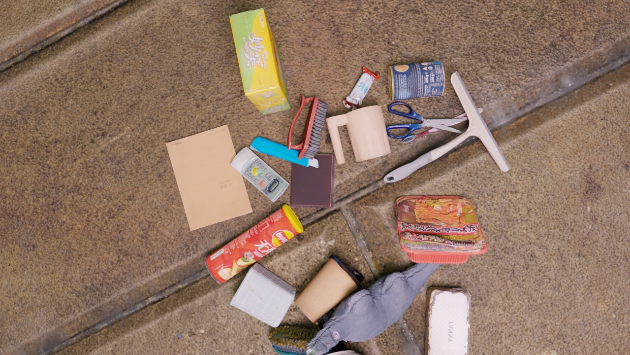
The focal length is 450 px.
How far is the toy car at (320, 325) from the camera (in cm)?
98.0
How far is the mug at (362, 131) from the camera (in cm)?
96.8
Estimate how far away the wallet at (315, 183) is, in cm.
100.8
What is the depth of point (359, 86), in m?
0.992
